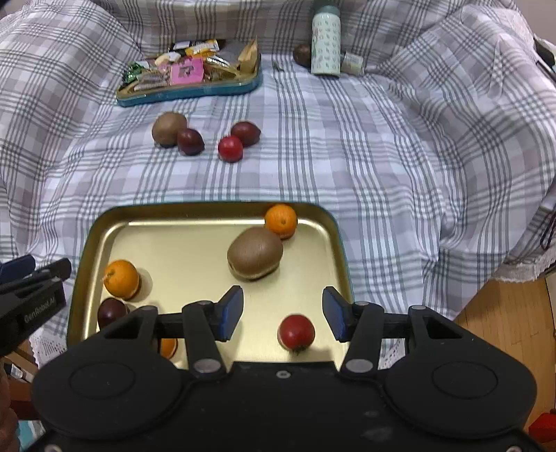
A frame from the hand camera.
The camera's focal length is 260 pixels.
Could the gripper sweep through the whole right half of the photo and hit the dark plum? no
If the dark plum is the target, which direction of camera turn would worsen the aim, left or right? right
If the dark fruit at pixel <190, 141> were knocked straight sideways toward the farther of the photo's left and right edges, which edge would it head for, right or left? right
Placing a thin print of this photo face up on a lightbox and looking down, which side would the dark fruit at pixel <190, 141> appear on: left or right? left
